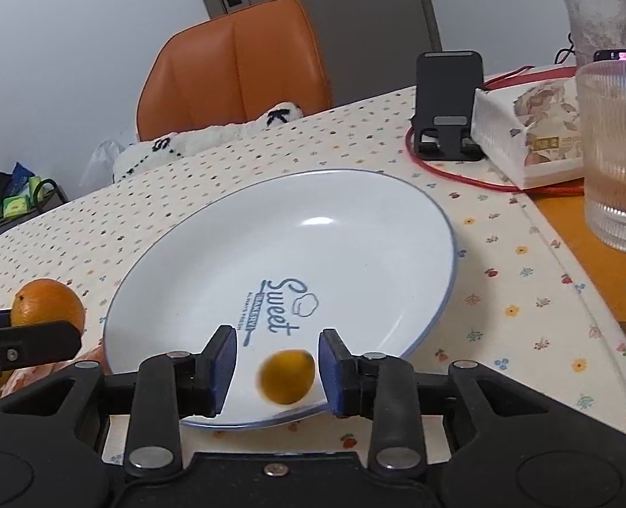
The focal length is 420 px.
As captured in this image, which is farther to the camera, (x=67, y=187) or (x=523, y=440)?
(x=67, y=187)

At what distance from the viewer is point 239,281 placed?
28.1cm

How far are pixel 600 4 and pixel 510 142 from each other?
192 millimetres

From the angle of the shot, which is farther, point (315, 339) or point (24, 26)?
point (24, 26)

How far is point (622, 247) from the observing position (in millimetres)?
208

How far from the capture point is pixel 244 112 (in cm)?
83.2

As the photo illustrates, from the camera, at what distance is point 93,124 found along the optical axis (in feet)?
5.331

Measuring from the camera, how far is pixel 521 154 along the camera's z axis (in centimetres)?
25.1

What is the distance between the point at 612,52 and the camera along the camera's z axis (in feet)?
0.907

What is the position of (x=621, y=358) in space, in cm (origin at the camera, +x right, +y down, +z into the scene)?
(14.4, 5.0, 15.3)

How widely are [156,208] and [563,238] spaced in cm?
38.5

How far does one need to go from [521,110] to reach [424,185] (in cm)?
10.0

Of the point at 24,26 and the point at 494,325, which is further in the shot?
the point at 24,26

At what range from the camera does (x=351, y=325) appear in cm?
22.2

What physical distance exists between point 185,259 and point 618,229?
0.949 feet

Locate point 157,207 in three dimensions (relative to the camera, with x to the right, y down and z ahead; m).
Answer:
(-0.168, -0.051, 0.436)

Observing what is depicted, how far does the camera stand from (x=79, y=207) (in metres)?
0.520

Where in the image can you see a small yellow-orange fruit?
(288, 377)
